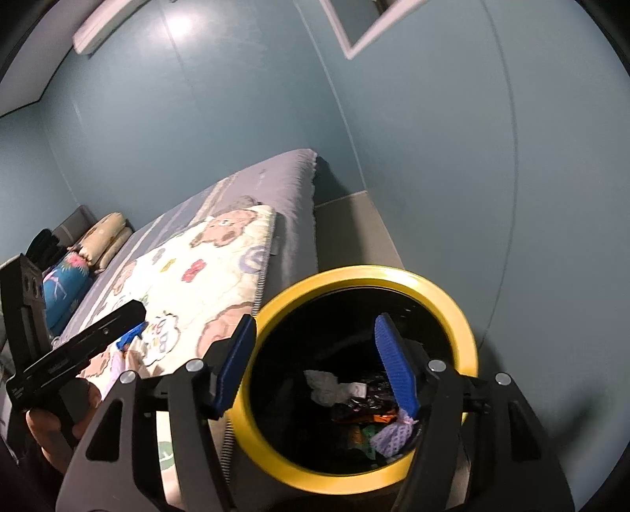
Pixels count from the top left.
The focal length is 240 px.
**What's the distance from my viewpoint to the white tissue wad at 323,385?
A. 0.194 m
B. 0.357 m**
B

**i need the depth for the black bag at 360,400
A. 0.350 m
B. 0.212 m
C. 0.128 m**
A

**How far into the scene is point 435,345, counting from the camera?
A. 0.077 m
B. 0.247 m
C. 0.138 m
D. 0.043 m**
B

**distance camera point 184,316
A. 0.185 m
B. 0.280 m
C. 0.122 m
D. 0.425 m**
D

